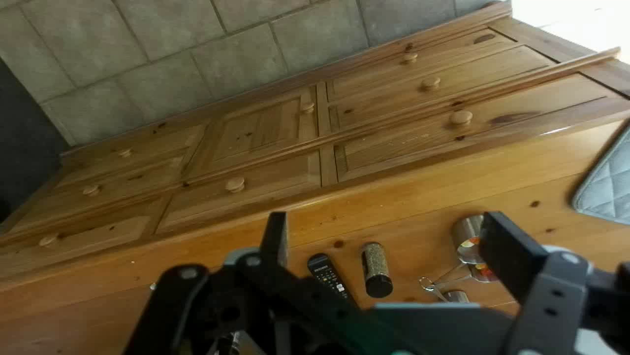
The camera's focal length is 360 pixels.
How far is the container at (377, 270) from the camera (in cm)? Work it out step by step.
Real span ≈ 4.1 cm
Edge pixels: (363, 271), (388, 268)
Span in pixels = √((388 - 363)² + (271 - 268)²) = 25 px
Distance = focal length · real span / span in pixels = 360 · 4.1 / 25 = 59.0 cm
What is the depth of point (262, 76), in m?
1.316
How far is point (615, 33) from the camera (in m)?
1.237
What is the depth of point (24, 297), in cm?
70.2
